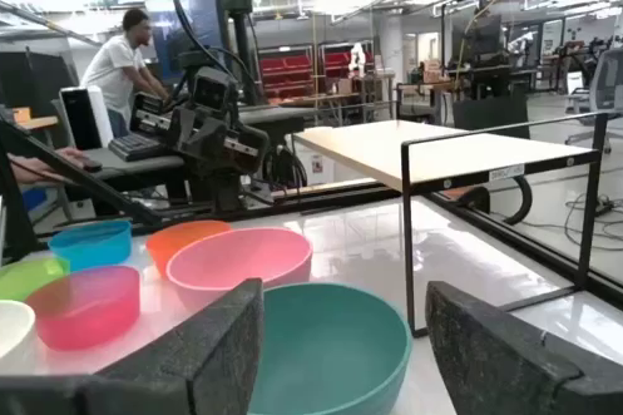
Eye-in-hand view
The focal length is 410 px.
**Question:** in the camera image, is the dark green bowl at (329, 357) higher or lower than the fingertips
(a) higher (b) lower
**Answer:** (b)

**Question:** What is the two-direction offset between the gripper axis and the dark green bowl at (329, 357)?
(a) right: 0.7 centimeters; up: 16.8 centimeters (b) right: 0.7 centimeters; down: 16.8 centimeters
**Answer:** (b)

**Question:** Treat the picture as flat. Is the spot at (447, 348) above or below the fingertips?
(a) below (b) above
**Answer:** (a)

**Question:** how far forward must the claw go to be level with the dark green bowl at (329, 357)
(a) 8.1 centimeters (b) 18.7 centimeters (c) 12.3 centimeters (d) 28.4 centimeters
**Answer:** (b)

